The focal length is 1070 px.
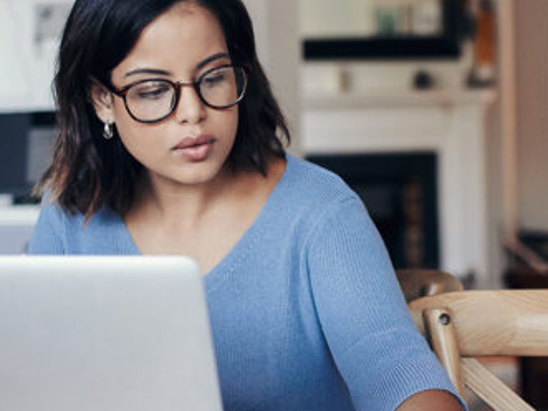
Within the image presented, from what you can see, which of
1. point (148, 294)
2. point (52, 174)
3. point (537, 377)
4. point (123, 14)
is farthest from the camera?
point (537, 377)

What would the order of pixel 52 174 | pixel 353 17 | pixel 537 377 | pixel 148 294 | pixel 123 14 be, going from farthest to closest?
pixel 353 17 > pixel 537 377 > pixel 52 174 > pixel 123 14 > pixel 148 294

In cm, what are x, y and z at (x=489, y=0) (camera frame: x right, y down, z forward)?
(112, -106, 556)

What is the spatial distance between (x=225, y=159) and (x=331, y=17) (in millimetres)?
4453

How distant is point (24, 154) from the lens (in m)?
2.56

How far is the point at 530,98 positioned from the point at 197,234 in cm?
547

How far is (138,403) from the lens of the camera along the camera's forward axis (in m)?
0.65

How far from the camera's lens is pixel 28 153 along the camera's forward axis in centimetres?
255

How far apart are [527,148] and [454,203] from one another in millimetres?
992

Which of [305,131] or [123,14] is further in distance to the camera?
[305,131]

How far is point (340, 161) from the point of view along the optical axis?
5.57m

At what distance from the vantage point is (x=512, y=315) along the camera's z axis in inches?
39.5

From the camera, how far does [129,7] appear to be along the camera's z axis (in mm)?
978

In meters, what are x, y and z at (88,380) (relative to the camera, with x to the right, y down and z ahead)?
(-0.11, 0.11, 0.65)

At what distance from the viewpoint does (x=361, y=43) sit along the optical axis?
214 inches

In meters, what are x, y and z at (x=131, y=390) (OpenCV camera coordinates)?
(-0.09, 0.11, 0.64)

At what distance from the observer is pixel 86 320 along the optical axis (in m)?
0.63

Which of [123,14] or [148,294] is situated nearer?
[148,294]

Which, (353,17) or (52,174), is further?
(353,17)

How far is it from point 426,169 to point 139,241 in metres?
4.57

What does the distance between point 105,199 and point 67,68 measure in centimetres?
15

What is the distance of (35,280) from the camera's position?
62 cm

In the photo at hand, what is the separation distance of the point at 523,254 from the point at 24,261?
387 cm
